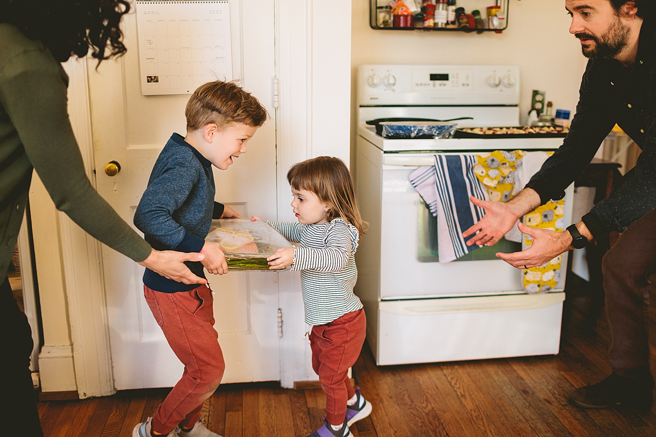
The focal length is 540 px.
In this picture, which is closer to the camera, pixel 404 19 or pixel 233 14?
pixel 233 14

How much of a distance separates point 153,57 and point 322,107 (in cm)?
57

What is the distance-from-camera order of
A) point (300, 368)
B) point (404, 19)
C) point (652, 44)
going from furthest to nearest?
point (404, 19) > point (300, 368) > point (652, 44)

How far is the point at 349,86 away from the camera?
181cm

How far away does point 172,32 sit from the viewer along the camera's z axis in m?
1.72

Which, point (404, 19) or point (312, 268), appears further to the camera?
point (404, 19)

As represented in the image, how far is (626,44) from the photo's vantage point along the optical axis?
56.2 inches

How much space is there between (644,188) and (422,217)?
0.86 m

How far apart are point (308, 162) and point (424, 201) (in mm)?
638

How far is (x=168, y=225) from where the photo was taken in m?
1.28

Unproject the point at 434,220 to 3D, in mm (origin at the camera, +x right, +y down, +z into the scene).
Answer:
(406, 8, 2068)

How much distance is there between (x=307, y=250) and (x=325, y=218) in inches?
7.3

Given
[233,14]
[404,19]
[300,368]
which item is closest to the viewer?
[233,14]

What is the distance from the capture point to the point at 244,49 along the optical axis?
1761 millimetres

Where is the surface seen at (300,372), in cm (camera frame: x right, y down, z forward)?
(-10, 58, 204)

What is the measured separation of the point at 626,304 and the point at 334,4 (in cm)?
143

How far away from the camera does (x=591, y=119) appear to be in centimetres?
169

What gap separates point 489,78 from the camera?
267 cm

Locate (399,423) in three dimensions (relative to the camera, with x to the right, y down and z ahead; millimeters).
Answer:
(244, 697, 1845)

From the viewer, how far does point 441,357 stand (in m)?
2.22

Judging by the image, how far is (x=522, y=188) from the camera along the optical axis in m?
2.04

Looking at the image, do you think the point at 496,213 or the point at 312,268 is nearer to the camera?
the point at 312,268

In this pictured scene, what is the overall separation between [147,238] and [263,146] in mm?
616
